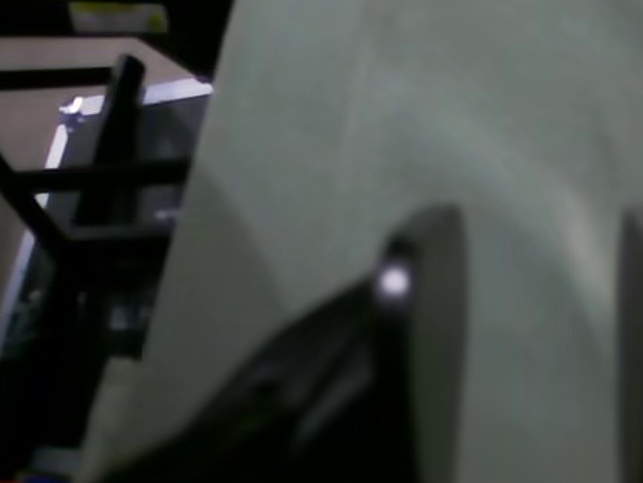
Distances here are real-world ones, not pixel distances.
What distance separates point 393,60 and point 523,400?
15.9cm

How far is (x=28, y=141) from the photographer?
1774 millimetres

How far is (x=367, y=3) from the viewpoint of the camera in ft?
1.230

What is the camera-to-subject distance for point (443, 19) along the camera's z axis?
341 millimetres

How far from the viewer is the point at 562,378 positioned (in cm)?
25.0

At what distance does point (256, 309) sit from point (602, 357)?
157mm

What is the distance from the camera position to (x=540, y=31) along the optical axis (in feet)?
1.000

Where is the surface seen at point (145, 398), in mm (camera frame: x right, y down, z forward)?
(-70, 67, 381)

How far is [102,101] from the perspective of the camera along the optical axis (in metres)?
1.329

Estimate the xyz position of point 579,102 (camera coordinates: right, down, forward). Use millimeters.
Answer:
(88, -49, 282)

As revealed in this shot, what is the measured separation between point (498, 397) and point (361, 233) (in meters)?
0.094

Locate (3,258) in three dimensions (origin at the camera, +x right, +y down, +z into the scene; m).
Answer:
(-0.680, 0.047, 2.138)

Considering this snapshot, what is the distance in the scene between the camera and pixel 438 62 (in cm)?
33.5

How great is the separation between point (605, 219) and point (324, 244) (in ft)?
0.396

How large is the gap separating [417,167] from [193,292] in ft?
0.389

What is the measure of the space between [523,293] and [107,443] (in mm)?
212

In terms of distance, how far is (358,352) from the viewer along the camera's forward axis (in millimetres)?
94

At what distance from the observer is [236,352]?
1.161 ft
